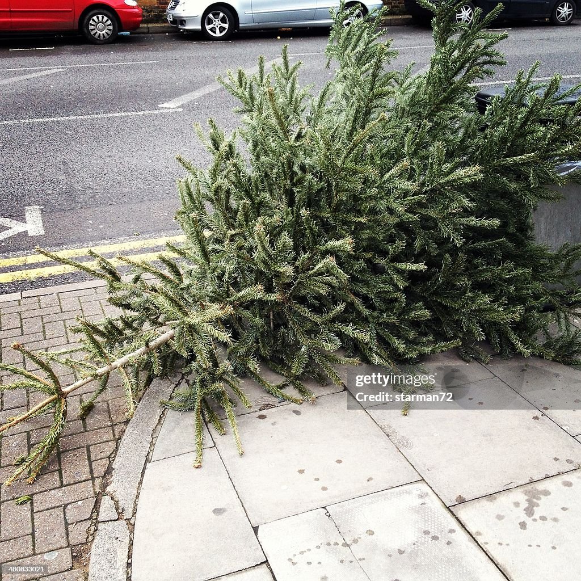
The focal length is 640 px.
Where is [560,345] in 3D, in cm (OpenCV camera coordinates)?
(174, 35, 411)

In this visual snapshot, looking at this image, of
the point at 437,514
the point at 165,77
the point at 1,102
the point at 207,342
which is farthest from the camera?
the point at 165,77

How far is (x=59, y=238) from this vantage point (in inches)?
235

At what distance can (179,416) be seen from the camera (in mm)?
3641

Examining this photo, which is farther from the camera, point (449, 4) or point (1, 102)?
point (1, 102)

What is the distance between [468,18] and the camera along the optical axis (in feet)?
53.4

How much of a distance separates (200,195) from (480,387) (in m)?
2.06

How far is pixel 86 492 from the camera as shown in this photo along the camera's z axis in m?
3.16

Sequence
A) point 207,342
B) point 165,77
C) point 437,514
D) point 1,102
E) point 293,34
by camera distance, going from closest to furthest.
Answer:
1. point 437,514
2. point 207,342
3. point 1,102
4. point 165,77
5. point 293,34

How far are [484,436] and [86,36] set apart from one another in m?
14.1

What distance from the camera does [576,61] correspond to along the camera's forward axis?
1294cm

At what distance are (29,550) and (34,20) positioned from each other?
1359 centimetres

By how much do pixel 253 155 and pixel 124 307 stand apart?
4.05ft

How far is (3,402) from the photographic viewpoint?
12.3 feet

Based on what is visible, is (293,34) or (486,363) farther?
(293,34)

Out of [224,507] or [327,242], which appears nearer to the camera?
[224,507]

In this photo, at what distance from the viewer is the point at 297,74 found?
4328 mm

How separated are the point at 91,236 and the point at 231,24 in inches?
430

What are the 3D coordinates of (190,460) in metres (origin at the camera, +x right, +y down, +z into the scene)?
(-0.52, 0.89, 3.32)

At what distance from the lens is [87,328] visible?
10.8 ft

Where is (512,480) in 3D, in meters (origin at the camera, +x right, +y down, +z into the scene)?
(1.10, 0.95, 3.19)

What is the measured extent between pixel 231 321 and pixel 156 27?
14.7 metres

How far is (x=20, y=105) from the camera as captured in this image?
9.77 metres
